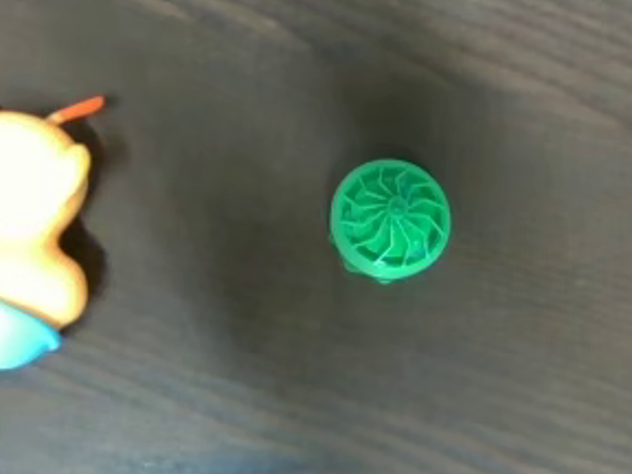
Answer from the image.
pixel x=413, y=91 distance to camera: 34.7 cm
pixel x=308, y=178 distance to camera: 33.1 cm
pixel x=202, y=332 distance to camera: 31.0 cm
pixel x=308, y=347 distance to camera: 31.2 cm
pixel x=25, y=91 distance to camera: 33.0 cm
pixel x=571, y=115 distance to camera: 35.1 cm
